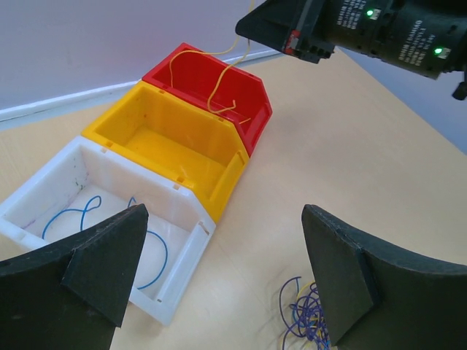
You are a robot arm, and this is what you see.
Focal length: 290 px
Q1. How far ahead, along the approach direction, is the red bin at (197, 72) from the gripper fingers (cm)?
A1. The approach depth from the fingertips to the red bin at (197, 72) is about 35.4 centimetres.

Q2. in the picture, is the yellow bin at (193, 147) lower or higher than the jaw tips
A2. The yellow bin at (193, 147) is higher in the picture.

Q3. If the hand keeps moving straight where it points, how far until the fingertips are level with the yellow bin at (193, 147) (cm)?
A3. The approach-axis offset between the TCP and the yellow bin at (193, 147) is 22.6 centimetres.

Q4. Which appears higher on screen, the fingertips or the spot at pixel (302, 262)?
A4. The fingertips are higher in the image.

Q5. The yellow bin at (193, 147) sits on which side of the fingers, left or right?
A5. To bring the tool in line with the yellow bin at (193, 147), nudge it left.

